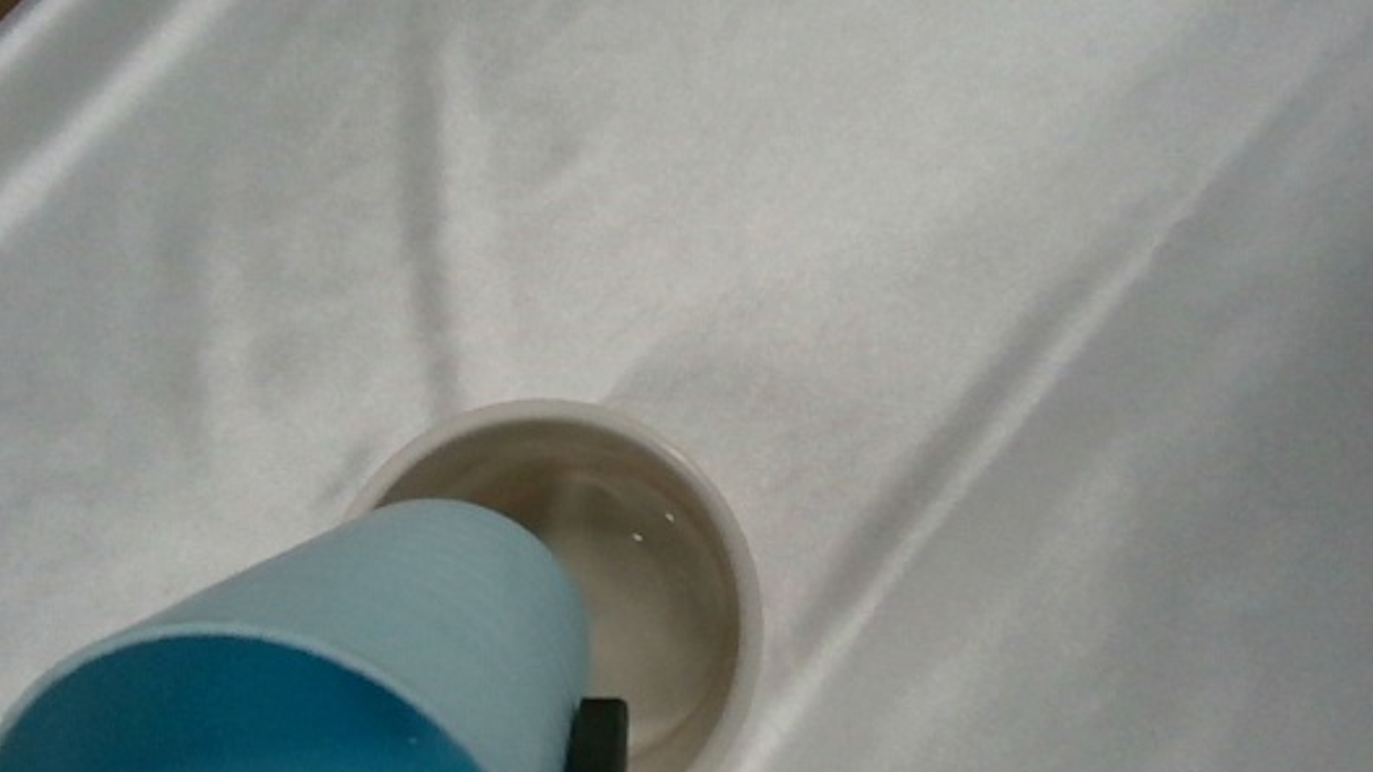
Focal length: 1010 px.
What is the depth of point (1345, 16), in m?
0.305
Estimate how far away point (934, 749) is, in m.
0.278
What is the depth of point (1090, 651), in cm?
28.0
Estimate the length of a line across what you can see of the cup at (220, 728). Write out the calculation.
Actual size ≈ 7.4 cm
Edges: (4, 727), (569, 732)
Size in pixels = √((569 - 4)² + (732 - 727)²) = 565 px
